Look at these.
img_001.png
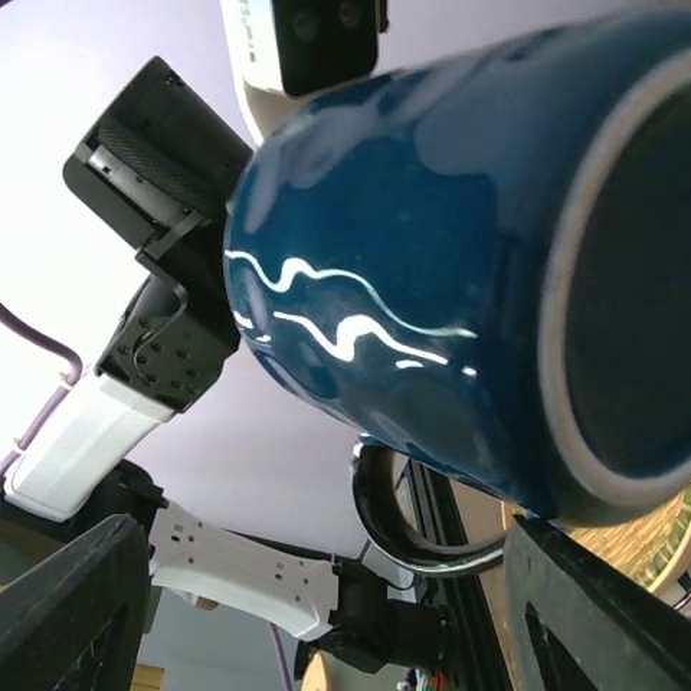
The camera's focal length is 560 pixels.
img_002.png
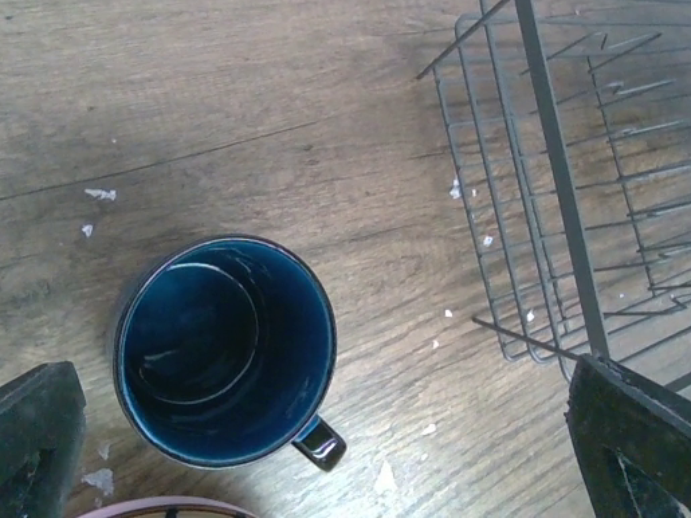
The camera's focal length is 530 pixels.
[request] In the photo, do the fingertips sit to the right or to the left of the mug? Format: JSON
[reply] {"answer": "right"}
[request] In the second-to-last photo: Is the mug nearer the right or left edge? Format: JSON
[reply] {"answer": "right"}
